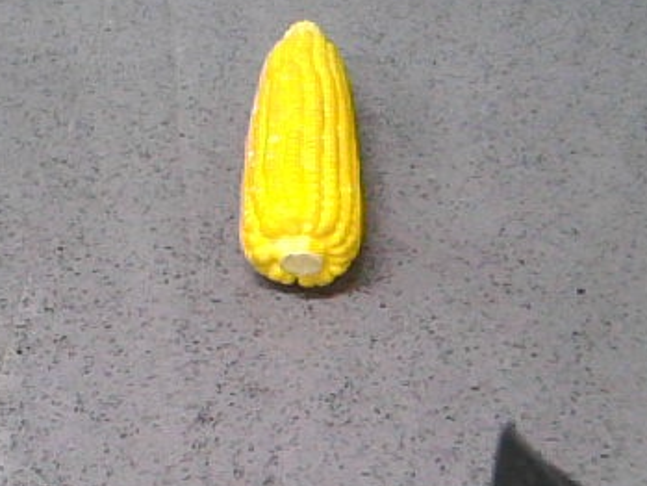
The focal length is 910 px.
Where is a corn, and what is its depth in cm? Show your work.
Position in the image: (299, 191)
Opposite edges: (245, 153), (356, 153)
Size in the image = 356 - 245 = 111 px
Actual size ~ 4.8 cm
Depth = focal length * actual size / size in the image = 910 * 4.8 / 111 = 39.4 cm
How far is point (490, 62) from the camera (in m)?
0.506
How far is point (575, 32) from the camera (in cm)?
52.5
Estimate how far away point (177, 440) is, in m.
0.339
